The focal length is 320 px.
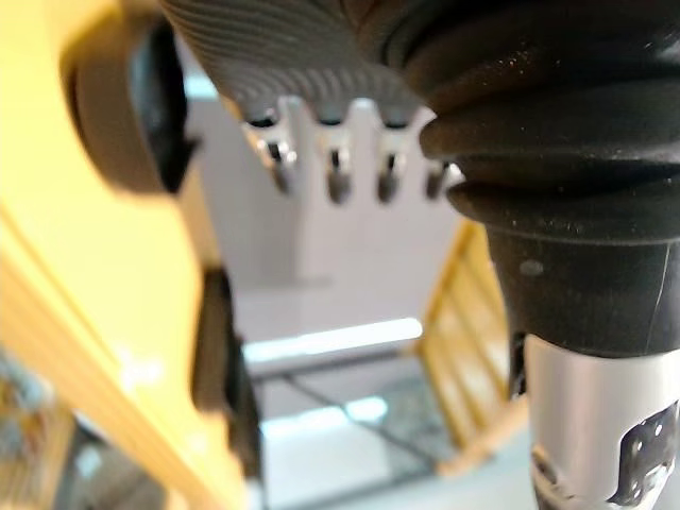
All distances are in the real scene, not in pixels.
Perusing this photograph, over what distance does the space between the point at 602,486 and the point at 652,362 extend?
0.040m

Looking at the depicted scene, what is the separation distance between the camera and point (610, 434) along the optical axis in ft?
0.228

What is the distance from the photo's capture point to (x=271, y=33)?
78mm

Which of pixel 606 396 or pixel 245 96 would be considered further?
pixel 245 96

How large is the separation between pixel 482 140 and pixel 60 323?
326 mm

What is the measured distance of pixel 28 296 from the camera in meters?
0.225

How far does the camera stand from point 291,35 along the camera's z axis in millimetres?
77

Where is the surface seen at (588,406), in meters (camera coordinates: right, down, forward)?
(0.050, 0.030, 0.068)

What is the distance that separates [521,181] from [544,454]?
76mm

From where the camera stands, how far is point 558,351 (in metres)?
0.068

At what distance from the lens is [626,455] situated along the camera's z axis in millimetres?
72

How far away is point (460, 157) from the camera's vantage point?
66mm

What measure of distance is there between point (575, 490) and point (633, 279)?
0.064m

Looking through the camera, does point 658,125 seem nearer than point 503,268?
Yes

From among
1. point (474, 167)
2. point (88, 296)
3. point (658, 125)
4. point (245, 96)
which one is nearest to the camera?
point (658, 125)

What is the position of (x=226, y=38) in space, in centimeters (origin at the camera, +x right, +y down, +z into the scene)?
(-3.2, -5.6, 7.9)

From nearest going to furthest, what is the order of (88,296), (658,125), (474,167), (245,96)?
1. (658,125)
2. (474,167)
3. (245,96)
4. (88,296)

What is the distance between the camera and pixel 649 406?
0.214 ft

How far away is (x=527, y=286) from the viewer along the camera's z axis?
0.213ft

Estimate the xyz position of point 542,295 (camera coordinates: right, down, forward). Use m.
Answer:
(0.037, 0.006, 0.063)

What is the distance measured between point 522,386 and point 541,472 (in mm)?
32

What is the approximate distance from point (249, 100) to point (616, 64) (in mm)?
94

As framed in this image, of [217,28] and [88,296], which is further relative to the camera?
[88,296]
